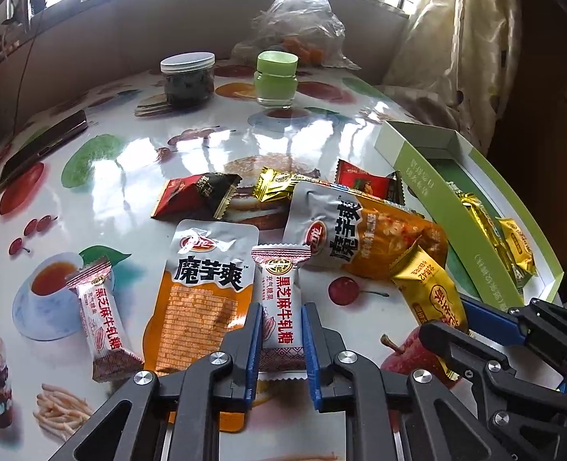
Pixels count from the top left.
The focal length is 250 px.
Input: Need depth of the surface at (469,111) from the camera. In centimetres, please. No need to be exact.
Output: Maybe 44 cm.
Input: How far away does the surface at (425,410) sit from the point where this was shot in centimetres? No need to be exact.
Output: The depth is 5 cm.
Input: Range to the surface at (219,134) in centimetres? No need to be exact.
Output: Around 23 cm.
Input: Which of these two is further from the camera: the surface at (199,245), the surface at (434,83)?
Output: The surface at (434,83) is the more distant one.
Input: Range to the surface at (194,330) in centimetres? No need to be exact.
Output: 11 cm, roughly.
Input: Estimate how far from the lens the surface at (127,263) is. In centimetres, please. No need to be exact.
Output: Roughly 13 cm from the viewpoint.
